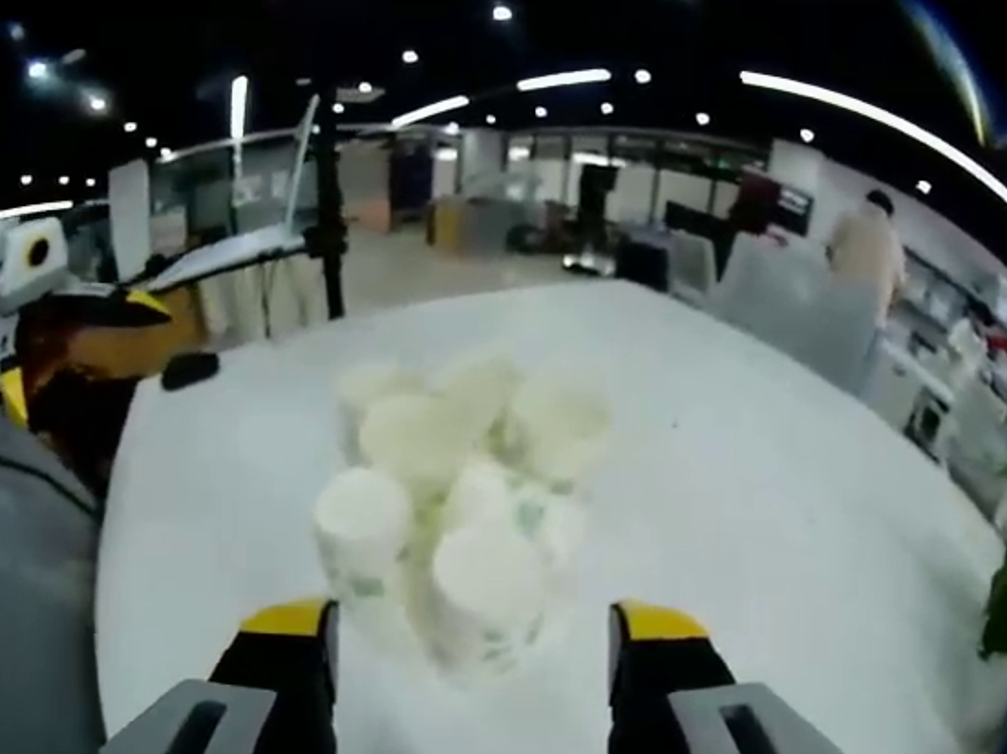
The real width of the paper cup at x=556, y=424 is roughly 7.0 cm.
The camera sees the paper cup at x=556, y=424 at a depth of 25.3 cm.
